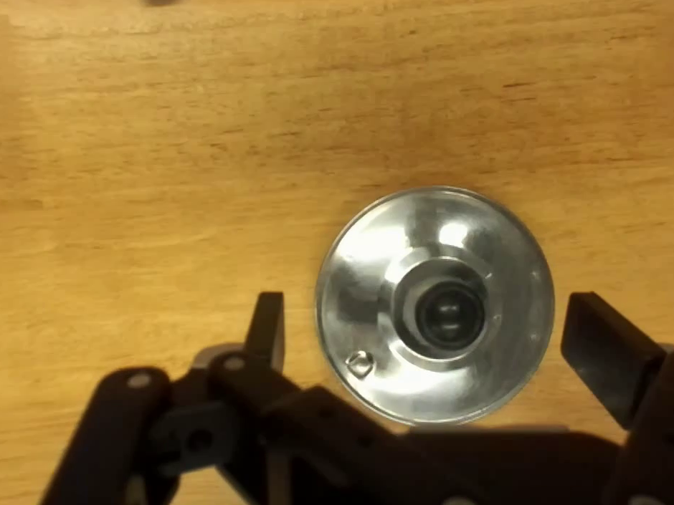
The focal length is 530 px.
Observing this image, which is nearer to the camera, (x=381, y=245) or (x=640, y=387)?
(x=640, y=387)

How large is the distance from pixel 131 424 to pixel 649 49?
24.0 centimetres

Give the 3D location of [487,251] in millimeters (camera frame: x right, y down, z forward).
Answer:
(58, 0, 203)

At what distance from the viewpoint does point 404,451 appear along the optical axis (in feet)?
0.263

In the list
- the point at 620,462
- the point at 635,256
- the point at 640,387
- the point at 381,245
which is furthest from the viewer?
the point at 635,256

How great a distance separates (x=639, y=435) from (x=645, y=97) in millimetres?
184

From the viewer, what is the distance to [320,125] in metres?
0.211

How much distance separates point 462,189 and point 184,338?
0.125 m

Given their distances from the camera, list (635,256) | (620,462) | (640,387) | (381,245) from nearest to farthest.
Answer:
1. (620,462)
2. (640,387)
3. (381,245)
4. (635,256)

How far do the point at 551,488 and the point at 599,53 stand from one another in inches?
7.74

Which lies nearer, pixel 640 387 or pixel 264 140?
pixel 640 387

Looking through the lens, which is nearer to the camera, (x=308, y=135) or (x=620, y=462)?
(x=620, y=462)

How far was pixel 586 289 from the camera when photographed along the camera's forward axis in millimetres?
220

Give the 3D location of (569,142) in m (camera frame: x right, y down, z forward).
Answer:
(0.096, -0.046, 0.219)

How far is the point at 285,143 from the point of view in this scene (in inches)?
8.28

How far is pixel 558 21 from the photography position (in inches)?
8.59

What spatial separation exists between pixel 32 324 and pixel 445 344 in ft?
0.519

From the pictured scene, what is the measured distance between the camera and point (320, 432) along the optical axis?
86 mm

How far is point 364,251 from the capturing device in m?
0.202

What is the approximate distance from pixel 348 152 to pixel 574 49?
4.08 inches

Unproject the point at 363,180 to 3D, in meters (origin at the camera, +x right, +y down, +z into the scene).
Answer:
(0.011, -0.029, 0.213)

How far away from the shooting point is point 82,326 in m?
0.205

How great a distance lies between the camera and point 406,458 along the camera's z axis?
0.254ft
